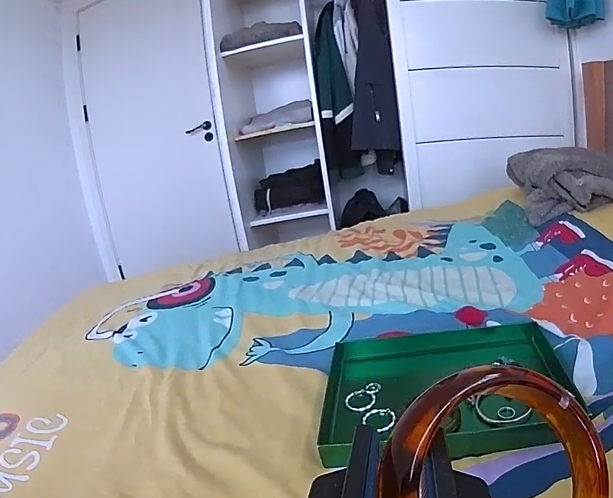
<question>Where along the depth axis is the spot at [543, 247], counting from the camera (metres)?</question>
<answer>~0.847 metres.</answer>
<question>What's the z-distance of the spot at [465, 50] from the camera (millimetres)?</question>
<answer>~1522 millimetres.</answer>
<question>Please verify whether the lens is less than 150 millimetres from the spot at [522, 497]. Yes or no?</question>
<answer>No.</answer>
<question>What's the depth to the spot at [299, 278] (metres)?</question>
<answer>~1.008 metres.</answer>
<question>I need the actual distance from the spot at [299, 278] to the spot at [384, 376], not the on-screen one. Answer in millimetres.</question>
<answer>~464 millimetres.</answer>
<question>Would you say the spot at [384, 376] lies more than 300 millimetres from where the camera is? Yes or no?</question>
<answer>Yes.</answer>
